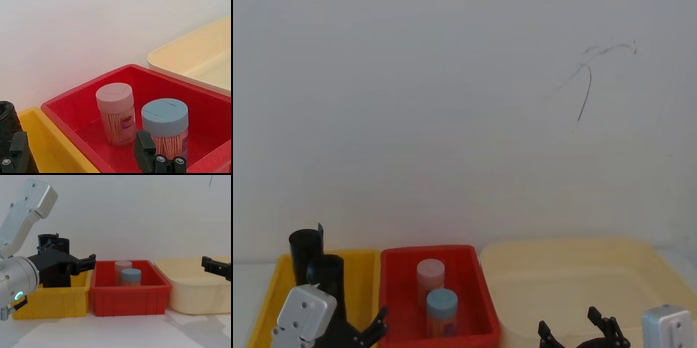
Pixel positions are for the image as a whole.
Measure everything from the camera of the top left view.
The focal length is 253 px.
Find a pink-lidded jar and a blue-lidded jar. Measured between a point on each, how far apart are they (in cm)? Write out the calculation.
Pink-lidded jar: at (116, 112), depth ≈ 32.6 cm
Blue-lidded jar: at (164, 125), depth ≈ 25.6 cm
Gap in the image plane ≈ 4.2 cm
Depth gap = 32.6 - 25.6 = 7.0 cm
Distance = sqrt(gap in the image plane^2 + depth gap^2) = sqrt(4.2^2 + 7.0^2) = 8.2 cm
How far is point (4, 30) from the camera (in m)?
0.40
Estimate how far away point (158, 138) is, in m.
0.27
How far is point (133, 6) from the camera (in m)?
0.49
